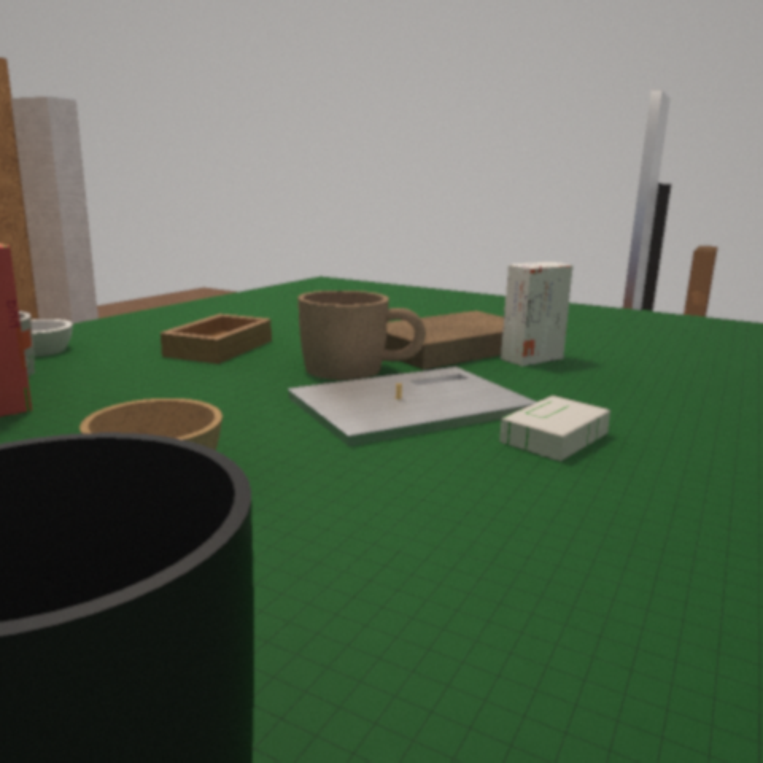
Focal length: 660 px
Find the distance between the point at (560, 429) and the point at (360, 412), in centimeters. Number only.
13.7
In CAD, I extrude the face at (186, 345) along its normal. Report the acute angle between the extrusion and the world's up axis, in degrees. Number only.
89
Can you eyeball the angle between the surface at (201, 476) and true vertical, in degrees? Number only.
0
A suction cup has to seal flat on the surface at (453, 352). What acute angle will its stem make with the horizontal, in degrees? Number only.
0
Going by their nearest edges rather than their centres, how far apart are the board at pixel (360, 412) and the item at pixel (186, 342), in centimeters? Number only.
12.2
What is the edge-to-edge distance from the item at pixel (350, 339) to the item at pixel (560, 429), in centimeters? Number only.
13.5
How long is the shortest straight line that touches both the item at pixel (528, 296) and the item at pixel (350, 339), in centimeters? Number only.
10.0
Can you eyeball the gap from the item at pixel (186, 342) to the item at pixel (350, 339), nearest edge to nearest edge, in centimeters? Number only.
7.2
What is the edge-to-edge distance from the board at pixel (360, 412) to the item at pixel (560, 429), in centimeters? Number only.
1.3
